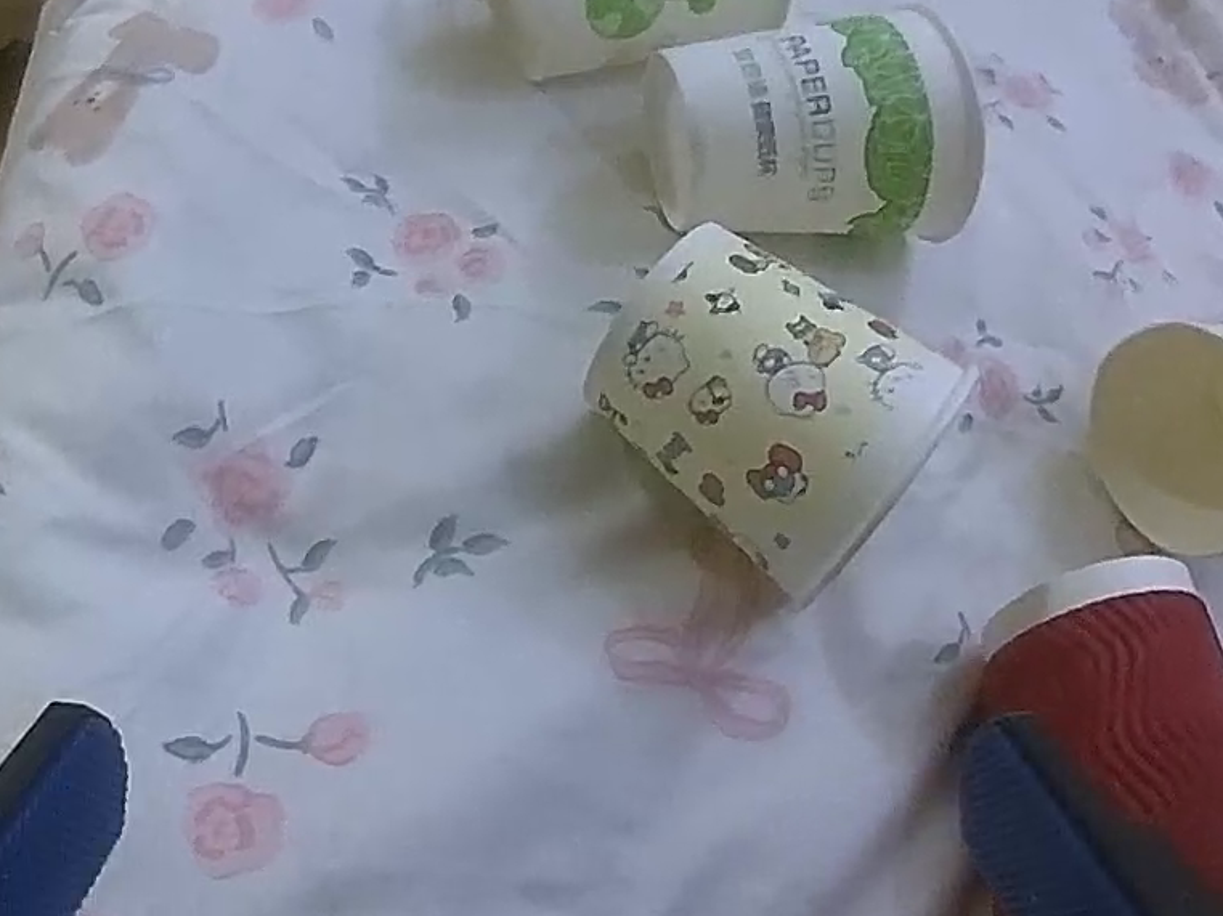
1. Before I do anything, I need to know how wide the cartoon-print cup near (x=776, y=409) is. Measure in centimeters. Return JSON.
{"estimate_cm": 7.0}
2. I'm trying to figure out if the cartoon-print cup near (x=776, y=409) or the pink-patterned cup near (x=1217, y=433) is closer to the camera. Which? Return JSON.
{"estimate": "cartoon-print cup"}
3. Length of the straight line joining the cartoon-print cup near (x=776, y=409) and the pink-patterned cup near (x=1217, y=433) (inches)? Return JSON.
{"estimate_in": 5.7}
